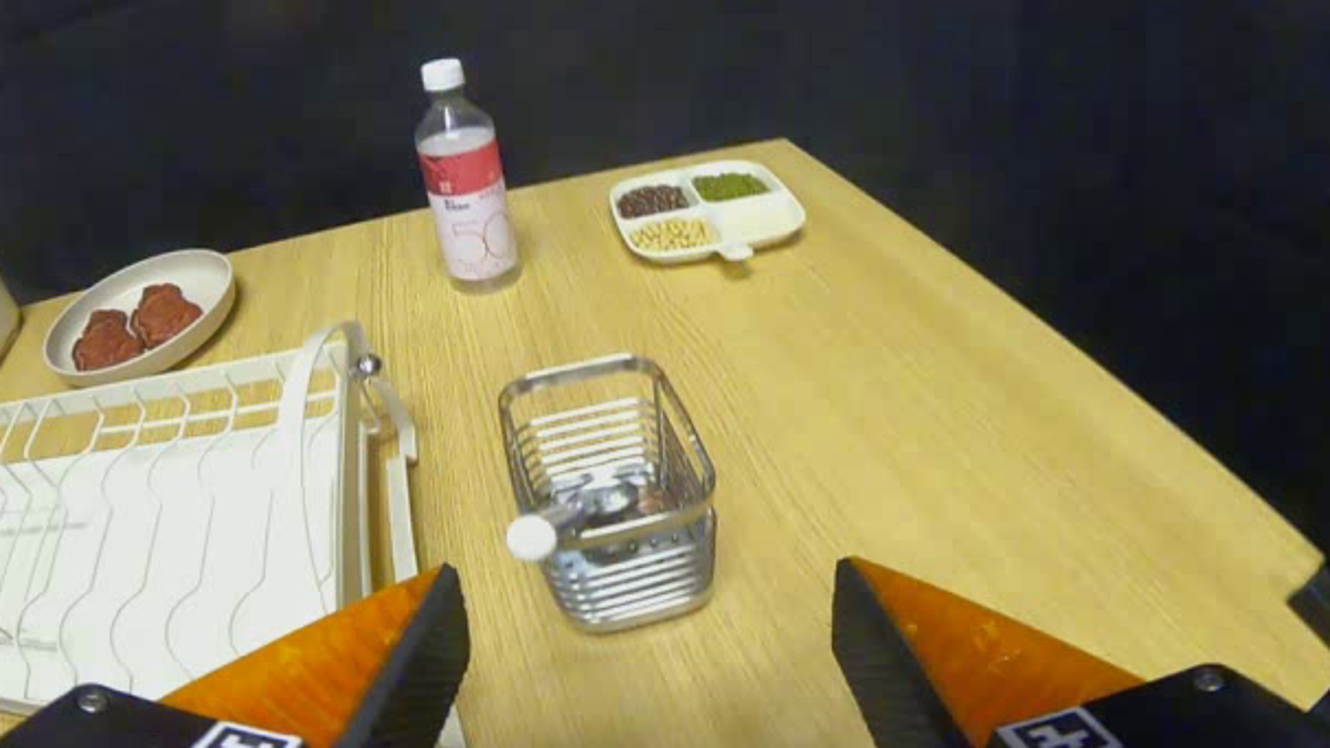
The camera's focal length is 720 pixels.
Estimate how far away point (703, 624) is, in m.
0.285
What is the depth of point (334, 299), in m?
0.546
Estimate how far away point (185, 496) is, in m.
0.357
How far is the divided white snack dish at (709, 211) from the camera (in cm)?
59.9
